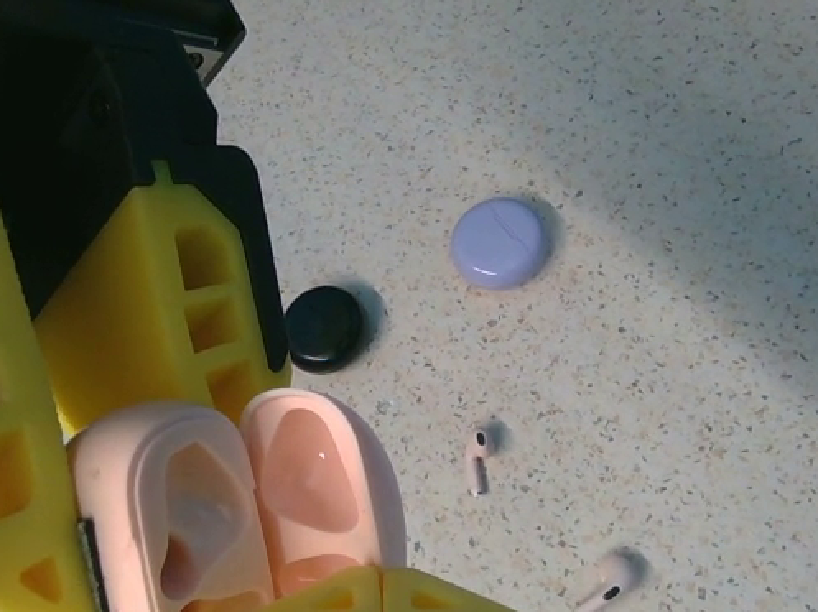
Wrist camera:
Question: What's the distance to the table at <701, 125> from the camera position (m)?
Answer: I'd say 0.331 meters.

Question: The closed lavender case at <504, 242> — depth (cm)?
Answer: 32.3 centimeters.

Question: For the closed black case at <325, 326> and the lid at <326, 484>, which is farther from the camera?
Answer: My answer is the closed black case.

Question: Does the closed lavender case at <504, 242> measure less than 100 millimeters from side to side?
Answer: Yes.

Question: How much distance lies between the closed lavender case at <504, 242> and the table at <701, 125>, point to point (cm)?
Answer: It comes to 12.2 centimeters.

